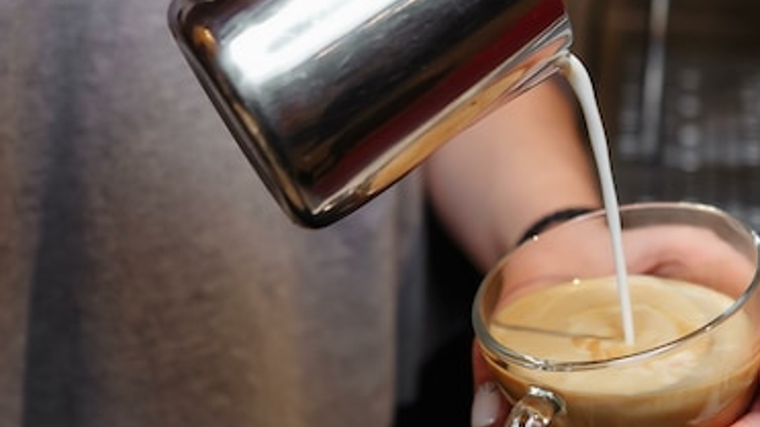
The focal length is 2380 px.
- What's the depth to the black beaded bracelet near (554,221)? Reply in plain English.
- The black beaded bracelet near (554,221) appears at a camera distance of 863 millimetres.
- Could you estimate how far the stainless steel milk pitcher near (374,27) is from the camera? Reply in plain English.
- From the lens, the stainless steel milk pitcher near (374,27) is about 659 millimetres away.
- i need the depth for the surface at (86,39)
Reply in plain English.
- From the viewpoint of this photo, the surface at (86,39) is 857 millimetres away.
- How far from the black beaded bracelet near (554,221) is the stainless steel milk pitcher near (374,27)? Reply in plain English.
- The stainless steel milk pitcher near (374,27) and the black beaded bracelet near (554,221) sit about 217 millimetres from each other.
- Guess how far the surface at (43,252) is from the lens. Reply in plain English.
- The image puts the surface at (43,252) at a depth of 881 millimetres.
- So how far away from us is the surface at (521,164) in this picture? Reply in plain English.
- The distance between the lens and the surface at (521,164) is 931 millimetres.
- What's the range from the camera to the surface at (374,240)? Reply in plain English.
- The camera is separated from the surface at (374,240) by 927 millimetres.
